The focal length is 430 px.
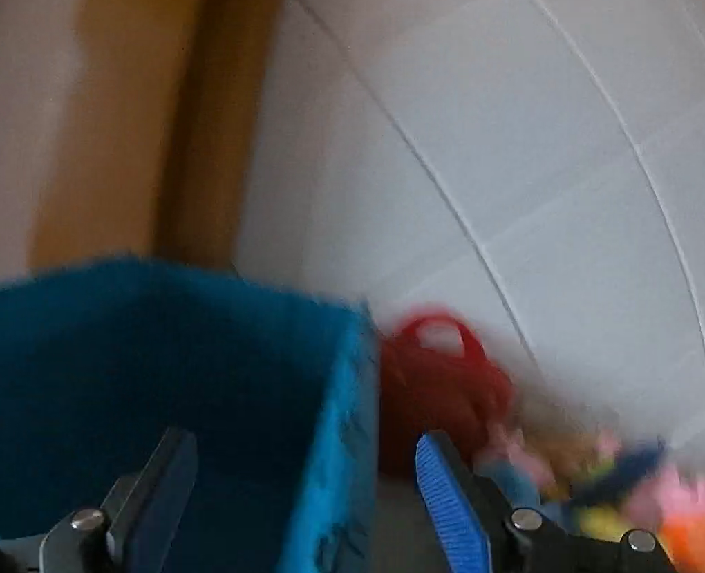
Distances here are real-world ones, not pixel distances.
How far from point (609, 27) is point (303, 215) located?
798mm

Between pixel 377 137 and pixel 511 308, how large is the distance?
15.95 inches

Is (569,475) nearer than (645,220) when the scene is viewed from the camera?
Yes

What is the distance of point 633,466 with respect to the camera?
469 mm

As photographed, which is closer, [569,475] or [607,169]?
[569,475]

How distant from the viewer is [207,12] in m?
0.61

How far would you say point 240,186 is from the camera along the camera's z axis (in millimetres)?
708

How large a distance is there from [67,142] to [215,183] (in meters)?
0.32

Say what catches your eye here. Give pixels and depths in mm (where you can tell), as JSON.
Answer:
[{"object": "white tiled wall", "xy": [546, 135], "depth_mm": 726}, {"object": "blue fabric bin", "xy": [83, 411]}]

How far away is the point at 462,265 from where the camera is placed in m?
0.77

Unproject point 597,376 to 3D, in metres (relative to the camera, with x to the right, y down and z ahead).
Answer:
(0.526, 0.175, 0.780)

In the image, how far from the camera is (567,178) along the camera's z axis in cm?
73.4

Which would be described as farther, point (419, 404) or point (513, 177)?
point (513, 177)

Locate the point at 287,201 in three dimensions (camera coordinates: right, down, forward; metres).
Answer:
(-0.120, -0.160, 0.780)

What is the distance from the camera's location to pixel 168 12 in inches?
23.11

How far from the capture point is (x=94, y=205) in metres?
0.65

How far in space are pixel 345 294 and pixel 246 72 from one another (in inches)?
17.45

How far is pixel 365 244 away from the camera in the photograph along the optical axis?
782 mm
